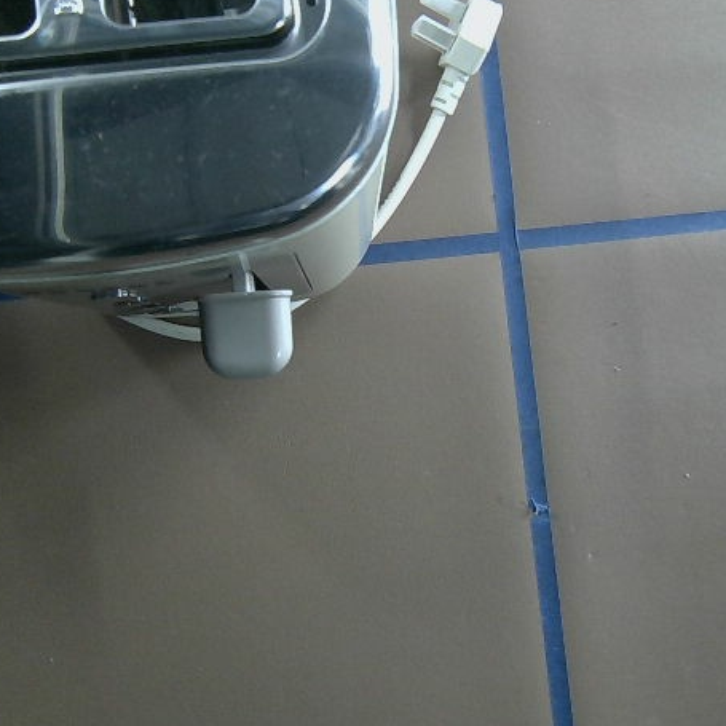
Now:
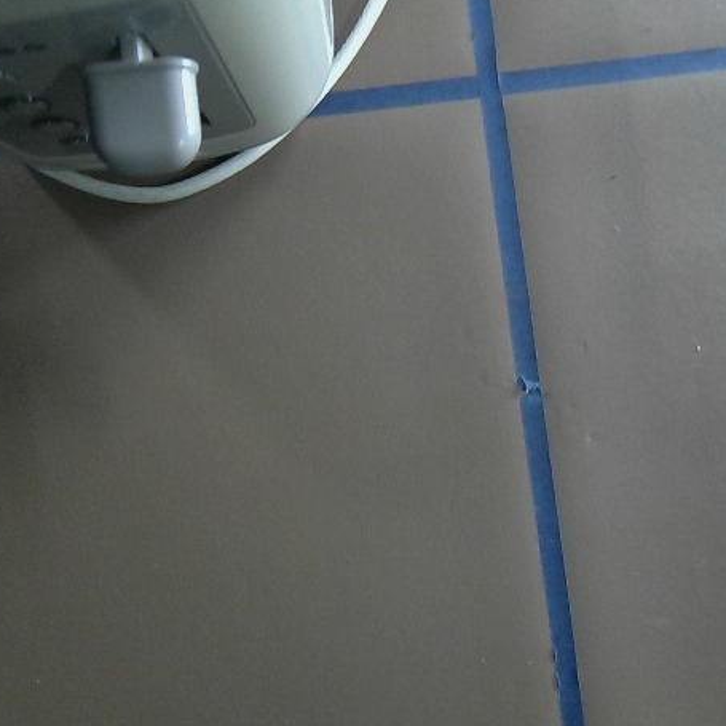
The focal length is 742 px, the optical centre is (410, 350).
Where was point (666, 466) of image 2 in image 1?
[658, 580]
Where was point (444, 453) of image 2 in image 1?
[462, 567]
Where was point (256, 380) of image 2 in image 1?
[295, 499]
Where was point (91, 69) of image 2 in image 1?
[208, 297]
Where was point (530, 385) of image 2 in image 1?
[539, 507]
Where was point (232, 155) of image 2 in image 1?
hidden
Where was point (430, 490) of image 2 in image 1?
[449, 601]
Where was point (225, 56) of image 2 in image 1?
[307, 269]
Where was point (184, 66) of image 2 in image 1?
[283, 295]
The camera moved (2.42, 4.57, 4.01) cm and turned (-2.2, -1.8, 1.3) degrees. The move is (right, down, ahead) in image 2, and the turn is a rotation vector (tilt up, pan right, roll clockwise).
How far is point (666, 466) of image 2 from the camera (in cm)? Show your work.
Match in image 1: (658, 580)
Lens distortion: small
Corrected for the turn = (658, 580) rotated by (2.2, 1.8, -1.3) degrees = (686, 546)
Parallax in y = 546 - 466 = 80 px
Pixels from centre = 546 - 350 = 196 px
Depth = (focal length * move down - pixels from centre * move ahead) / parallax = (742 * 4.57 - 196 * 4.01) / 80 = (3390.94 - 785.96) / 80 = 2604.98 / 80 = 32.6 cm
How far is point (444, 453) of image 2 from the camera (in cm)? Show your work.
Match in image 1: (462, 567)
Lens distortion: small
Corrected for the turn = (462, 567) rotated by (2.2, 1.8, -1.3) degrees = (489, 535)
Parallax in y = 535 - 453 = 82 px
Pixels from centre = 535 - 350 = 185 px
Depth = (focal length * move down - pixels from centre * move ahead) / parallax = (742 * 4.57 - 185 * 4.01) / 82 = (3390.94 - 741.85) / 82 = 2649.09 / 82 = 32.3 cm
